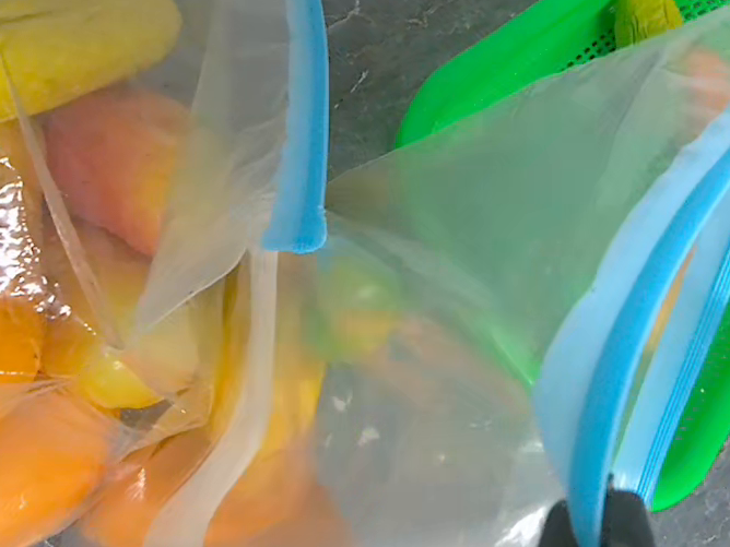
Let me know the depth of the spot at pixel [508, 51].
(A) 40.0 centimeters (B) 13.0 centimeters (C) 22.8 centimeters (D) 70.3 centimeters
A

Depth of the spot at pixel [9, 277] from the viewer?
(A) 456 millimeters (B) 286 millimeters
B

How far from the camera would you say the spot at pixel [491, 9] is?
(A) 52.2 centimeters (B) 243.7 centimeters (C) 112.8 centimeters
A

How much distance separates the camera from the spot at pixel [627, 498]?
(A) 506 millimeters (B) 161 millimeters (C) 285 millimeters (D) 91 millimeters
D

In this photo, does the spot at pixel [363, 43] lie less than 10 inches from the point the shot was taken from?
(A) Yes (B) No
B

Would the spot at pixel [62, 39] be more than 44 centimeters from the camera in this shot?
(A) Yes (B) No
B

